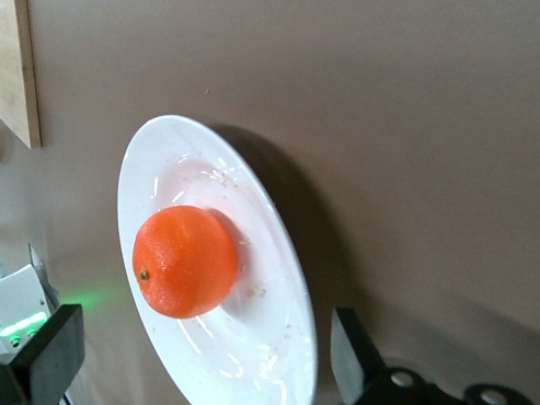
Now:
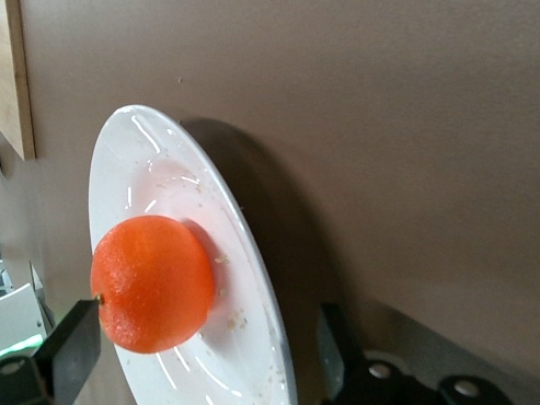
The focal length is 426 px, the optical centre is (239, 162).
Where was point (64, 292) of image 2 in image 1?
[69, 273]
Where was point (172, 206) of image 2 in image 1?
[197, 197]
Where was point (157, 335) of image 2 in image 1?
[194, 303]
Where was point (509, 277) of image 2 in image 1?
[469, 254]
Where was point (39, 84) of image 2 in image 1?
[49, 78]
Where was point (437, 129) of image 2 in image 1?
[423, 150]
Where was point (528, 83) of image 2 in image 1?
[484, 124]
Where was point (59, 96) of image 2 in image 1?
[73, 92]
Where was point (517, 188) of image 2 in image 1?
[476, 194]
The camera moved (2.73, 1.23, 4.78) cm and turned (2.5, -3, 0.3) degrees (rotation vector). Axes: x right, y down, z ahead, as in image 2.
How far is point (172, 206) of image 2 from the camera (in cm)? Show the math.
Same point in image 1: (197, 197)
Lens distortion: small
Without the rotation = (197, 197) rotated by (-2.5, 3, -0.3) degrees = (220, 216)
Parallax in x = 220 − 172 = 48 px
Pixels from centre = 220 − 239 = -19 px
Depth = (focal length × move right − pixels from centre × move ahead) ÷ parallax = (426 × 2.73 − (-19) × 4.78) ÷ 48 = (1162.98 − (-90.82)) ÷ 48 = 1253.8 ÷ 48 = 26.1 cm
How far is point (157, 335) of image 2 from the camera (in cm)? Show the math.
Same point in image 1: (194, 303)
Lens distortion: small
Without the rotation = (194, 303) rotated by (-2.5, 3, -0.3) degrees = (217, 323)
Parallax in x = 217 − 157 = 60 px
Pixels from centre = 217 − 239 = -22 px
Depth = (focal length × move right − pixels from centre × move ahead) ÷ parallax = (426 × 2.73 − (-22) × 4.78) ÷ 60 = (1162.98 − (-105.16)) ÷ 60 = 1268.14 ÷ 60 = 21.1 cm
